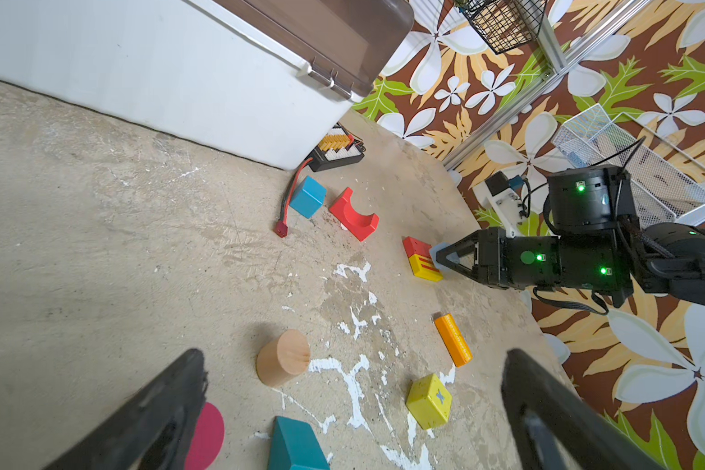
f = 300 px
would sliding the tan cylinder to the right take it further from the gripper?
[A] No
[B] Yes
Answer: A
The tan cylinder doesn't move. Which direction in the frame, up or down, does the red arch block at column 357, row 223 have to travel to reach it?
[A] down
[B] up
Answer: A
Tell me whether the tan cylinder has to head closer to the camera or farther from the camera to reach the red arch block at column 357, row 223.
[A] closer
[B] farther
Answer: B
